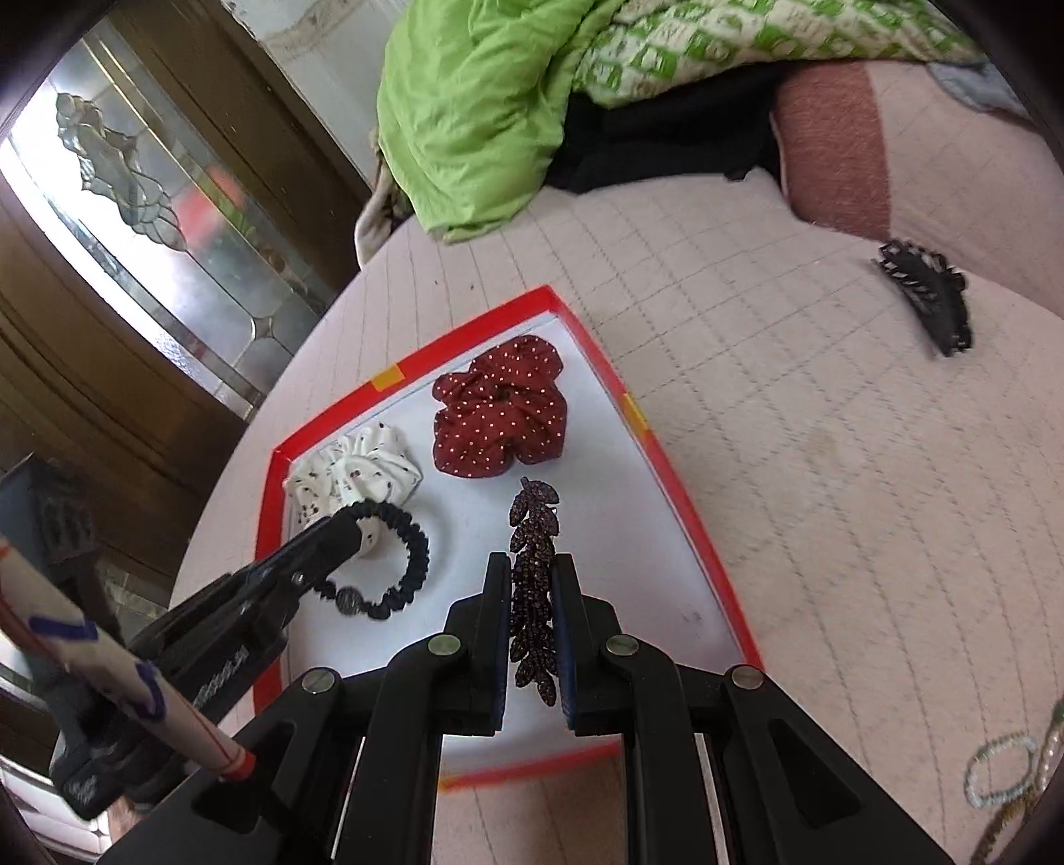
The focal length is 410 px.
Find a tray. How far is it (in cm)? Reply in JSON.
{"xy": [633, 533], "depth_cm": 17.9}
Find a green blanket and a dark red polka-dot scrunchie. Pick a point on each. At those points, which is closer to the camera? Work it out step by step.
Green blanket: pixel (467, 112), depth ≈ 29.0 cm
Dark red polka-dot scrunchie: pixel (507, 410), depth ≈ 20.0 cm
Comparison: 20.0 < 29.0
Closer: dark red polka-dot scrunchie
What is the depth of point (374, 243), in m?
0.557
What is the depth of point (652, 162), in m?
0.313
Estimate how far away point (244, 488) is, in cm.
35.4
